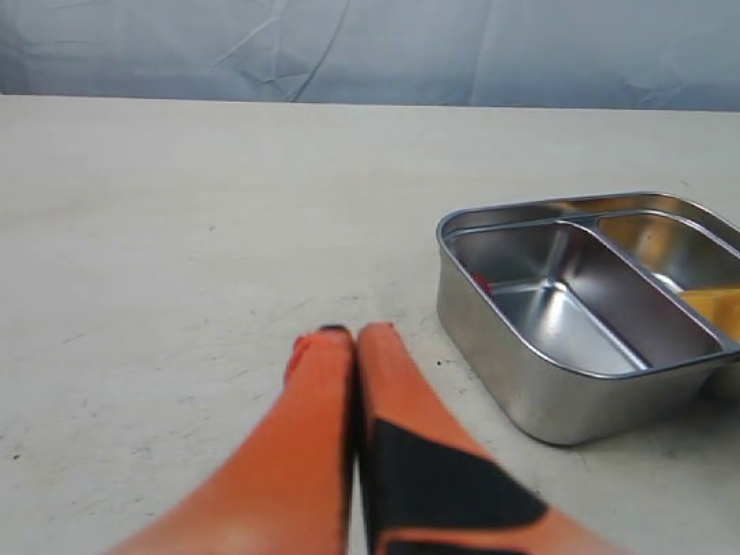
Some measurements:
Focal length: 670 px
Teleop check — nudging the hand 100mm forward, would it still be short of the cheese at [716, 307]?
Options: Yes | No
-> Yes
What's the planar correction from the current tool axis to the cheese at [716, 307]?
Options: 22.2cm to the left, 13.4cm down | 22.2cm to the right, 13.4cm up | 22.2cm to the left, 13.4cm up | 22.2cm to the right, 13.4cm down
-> 22.2cm to the right, 13.4cm down
